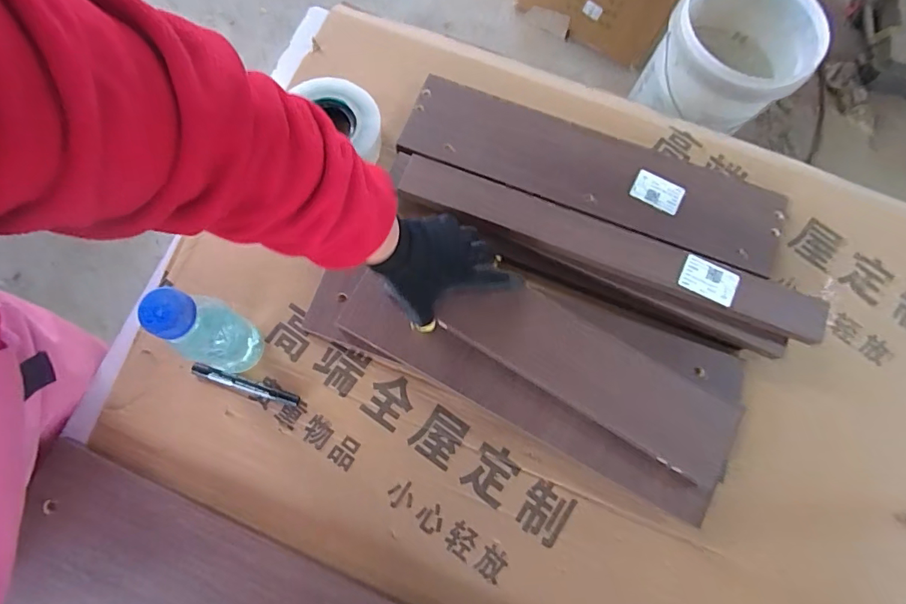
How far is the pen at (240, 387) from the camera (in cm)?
54.0
